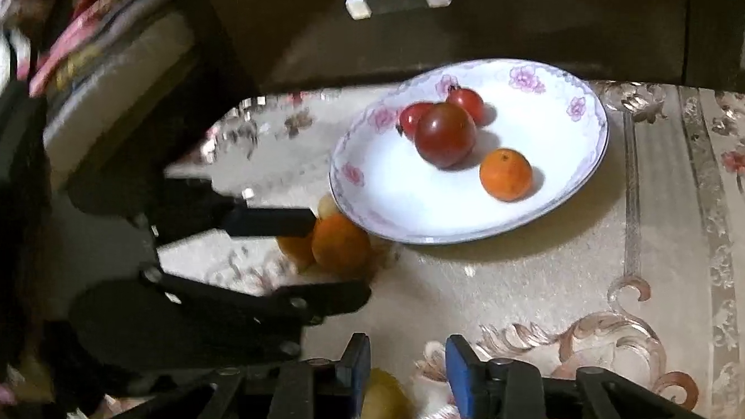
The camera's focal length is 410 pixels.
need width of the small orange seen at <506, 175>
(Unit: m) 0.032 m
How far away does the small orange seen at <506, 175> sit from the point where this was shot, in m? 0.226 m
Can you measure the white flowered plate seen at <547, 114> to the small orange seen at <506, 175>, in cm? 8.0 cm
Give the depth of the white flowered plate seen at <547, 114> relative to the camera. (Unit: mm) 270 mm
